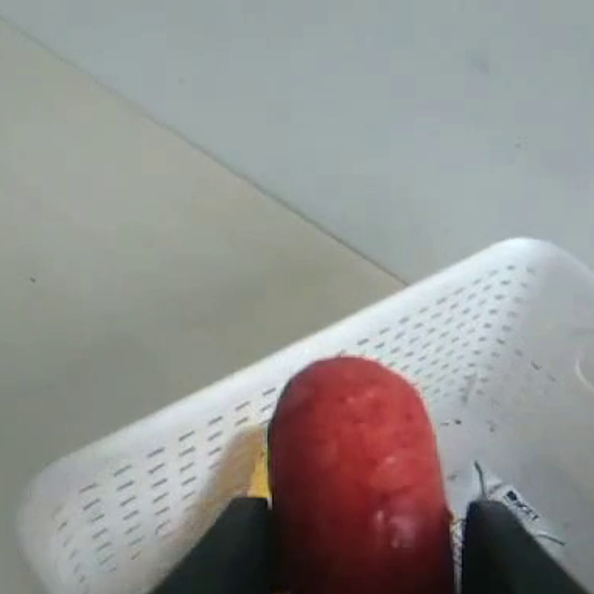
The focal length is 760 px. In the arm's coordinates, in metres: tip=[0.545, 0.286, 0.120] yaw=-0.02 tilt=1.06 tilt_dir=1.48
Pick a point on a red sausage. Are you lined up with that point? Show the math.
Red sausage: at (364, 498)
Where the gripper would land, going straight down: (372, 556)
Offset right in the picture: about -0.005 m
Offset up in the picture: about -0.002 m
Picture right, in the arm's axes = (cos(yaw), sin(yaw)) = (cos(-0.02), sin(-0.02)) = (1.000, -0.020)
Picture up, in the arm's axes = (-sin(yaw), cos(yaw)) = (0.020, 1.000)
Move = offset right * picture right + offset up * picture up = -0.005 * (1.000, -0.020) + (-0.002) * (0.020, 1.000) = (-0.005, -0.002) m
Target = tip + move = (0.545, 0.286) + (-0.005, -0.002) = (0.540, 0.284) m
Distance to move = sqrt((-0.005)^2 + (-0.002)^2) = 0.005 m
Lined up (within 0.02 m)? 0.005 < 0.02, so yes
